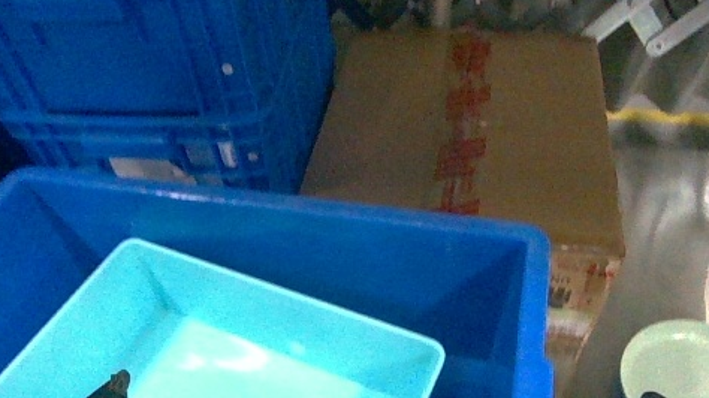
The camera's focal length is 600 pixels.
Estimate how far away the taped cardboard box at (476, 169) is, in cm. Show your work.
Actual span: about 40.6 cm
Endpoints: (328, 113), (619, 224)
Span in the image = sqrt((619 - 328)^2 + (224 - 113)^2) = 311 px
Distance from the camera = focal length * actual span / span in the image = 600 * 40.6 / 311 = 78.3 cm
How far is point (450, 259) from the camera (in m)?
0.469
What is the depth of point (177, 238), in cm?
55.6
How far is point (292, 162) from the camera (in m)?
0.745
